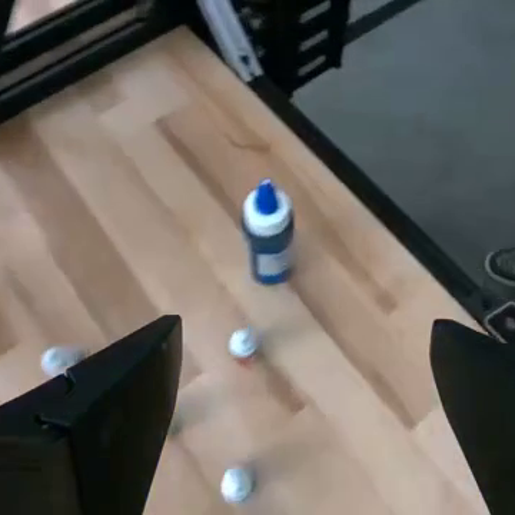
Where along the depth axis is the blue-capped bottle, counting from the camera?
0.273 meters
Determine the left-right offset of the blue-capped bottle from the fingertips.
0.014 meters left
